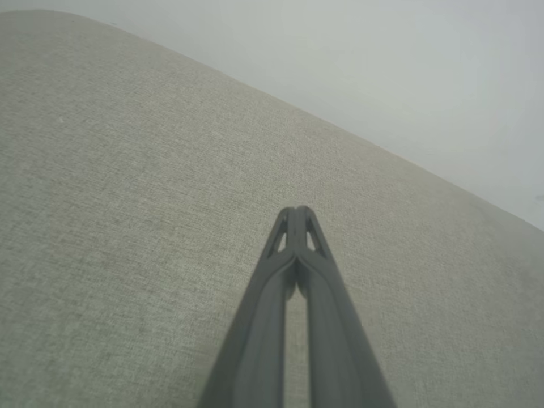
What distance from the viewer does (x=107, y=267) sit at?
174 millimetres

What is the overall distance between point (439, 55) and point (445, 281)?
475 mm

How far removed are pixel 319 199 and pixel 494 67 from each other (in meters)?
0.538

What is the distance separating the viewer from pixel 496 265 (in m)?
0.322

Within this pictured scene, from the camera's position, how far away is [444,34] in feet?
1.575

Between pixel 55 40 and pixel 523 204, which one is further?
pixel 523 204

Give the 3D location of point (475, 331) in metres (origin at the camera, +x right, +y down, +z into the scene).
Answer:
(0.190, 0.121, 0.238)

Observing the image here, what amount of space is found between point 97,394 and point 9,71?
28.4cm

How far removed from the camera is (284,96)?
611 mm

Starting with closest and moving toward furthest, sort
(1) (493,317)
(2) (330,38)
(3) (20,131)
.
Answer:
(3) (20,131)
(1) (493,317)
(2) (330,38)

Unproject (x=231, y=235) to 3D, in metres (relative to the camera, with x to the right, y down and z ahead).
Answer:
(-0.030, 0.024, 0.216)

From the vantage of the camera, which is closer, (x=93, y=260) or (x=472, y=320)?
(x=93, y=260)

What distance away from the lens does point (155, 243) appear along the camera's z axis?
193 millimetres

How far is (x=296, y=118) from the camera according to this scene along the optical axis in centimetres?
41.0

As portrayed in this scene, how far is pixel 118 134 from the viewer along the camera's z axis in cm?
24.7

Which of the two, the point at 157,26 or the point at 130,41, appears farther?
the point at 157,26

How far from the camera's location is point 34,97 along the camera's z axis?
0.798 feet

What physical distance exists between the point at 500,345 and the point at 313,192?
233mm

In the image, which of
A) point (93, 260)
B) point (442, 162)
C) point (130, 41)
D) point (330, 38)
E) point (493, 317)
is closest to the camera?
point (93, 260)

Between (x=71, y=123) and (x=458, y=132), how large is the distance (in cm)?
70.7

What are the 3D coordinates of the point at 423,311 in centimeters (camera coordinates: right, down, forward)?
(13.3, 9.6, 23.2)

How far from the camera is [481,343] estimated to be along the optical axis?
0.763 feet

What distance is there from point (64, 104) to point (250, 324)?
0.277m
